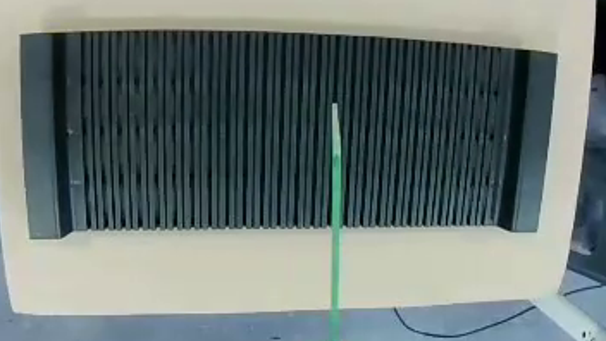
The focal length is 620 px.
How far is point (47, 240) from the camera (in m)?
0.550
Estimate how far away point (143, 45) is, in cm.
49.8
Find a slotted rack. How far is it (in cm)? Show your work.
Location: (166, 133)
Edge pixels: (290, 33), (290, 228)
Size in the image = 228 − 33 = 195 px
True size ≈ 17.8 cm
Depth = focal length × true size ÷ size in the image = 620 × 17.8 ÷ 195 = 56.6 cm
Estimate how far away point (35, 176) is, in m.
0.486
